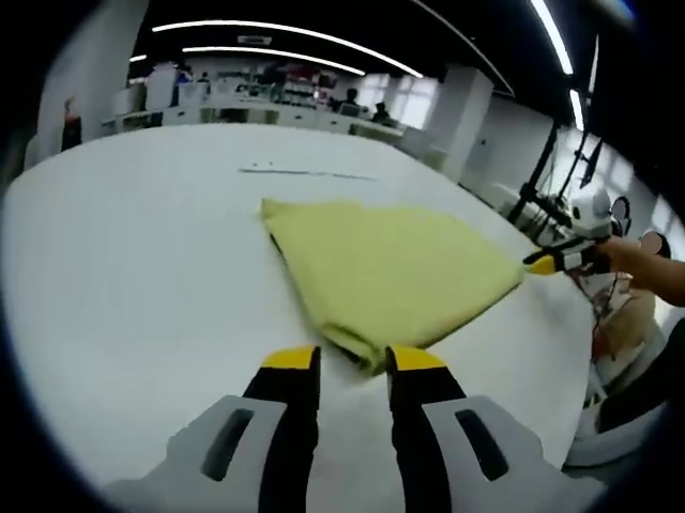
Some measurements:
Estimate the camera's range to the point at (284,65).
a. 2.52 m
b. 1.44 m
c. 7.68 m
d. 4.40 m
d.
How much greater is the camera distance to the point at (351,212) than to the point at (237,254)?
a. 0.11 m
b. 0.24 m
a.
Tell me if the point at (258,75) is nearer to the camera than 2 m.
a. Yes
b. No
b.
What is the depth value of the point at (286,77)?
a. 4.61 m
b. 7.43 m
a.
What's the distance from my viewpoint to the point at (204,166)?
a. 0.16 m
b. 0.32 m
b.
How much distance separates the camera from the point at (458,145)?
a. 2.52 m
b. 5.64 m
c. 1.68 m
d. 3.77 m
d.
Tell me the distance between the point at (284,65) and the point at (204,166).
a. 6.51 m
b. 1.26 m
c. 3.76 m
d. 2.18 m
a.
